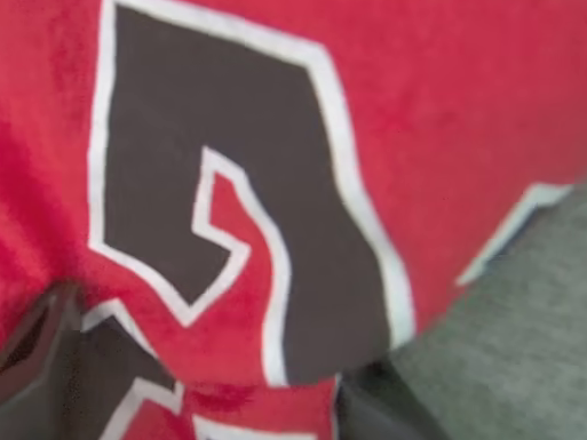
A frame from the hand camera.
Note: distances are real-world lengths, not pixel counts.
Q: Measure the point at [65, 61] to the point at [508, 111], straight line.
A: roughly 6.2 cm
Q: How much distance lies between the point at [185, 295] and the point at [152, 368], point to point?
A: It comes to 1.5 cm.
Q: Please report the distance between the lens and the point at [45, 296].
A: 9.0 cm, roughly.
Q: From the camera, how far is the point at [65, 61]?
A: Approximately 8.4 cm.
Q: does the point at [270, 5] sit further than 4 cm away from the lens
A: yes
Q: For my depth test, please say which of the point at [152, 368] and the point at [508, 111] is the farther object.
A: The point at [152, 368] is further.
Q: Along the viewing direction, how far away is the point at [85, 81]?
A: 8.4 cm or so.
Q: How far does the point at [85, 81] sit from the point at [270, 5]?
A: Close to 3.2 cm.
